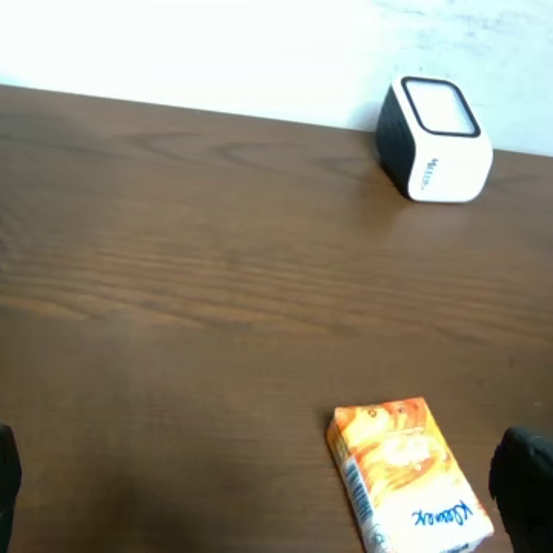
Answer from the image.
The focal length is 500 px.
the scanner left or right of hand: right
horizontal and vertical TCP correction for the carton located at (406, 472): 0.077 meters right, 0.122 meters down
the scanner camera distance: 0.463 meters
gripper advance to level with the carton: 0.108 meters
